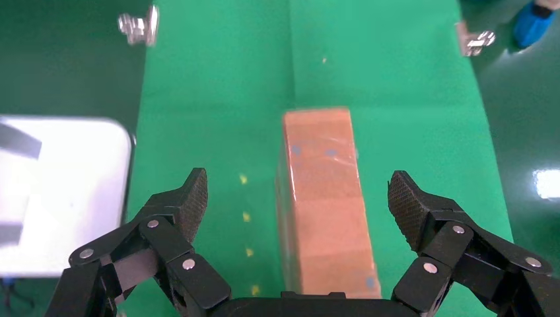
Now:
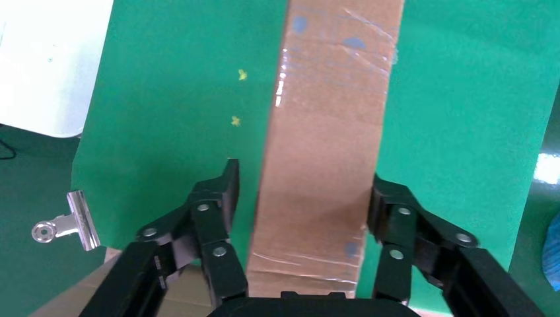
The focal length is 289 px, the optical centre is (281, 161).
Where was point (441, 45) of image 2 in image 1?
[389, 117]
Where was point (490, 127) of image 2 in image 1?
[452, 167]
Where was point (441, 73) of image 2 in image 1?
[397, 137]
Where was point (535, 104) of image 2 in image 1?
[478, 141]
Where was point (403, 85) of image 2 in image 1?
[371, 153]
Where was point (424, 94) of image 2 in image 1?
[390, 156]
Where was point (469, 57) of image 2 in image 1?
[414, 120]
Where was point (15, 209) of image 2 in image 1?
out of view
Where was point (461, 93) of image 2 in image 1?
[418, 147]
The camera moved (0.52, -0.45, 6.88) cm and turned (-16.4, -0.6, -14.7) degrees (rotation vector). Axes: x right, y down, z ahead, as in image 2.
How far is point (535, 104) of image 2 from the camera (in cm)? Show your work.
Match in image 1: (478, 141)
Lens distortion: small
Corrected for the turn = (478, 141) rotated by (16.4, 0.6, 14.7) degrees = (499, 110)
Shift in x = 499 − 535 = -36 px
Pixels from centre = 499 − 281 = 218 px
Depth = (focal length × move right − pixels from centre × move ahead) ÷ shift = (289 × 0.52 − 218 × 6.88) ÷ (-36) = (150.28 − 1499.84) ÷ (-36) = -1349.56 ÷ (-36) = 37.5 cm
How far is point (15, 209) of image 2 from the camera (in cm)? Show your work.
Match in image 1: out of view, so can't triangulate
Estimated depth ≈ 105.6 cm
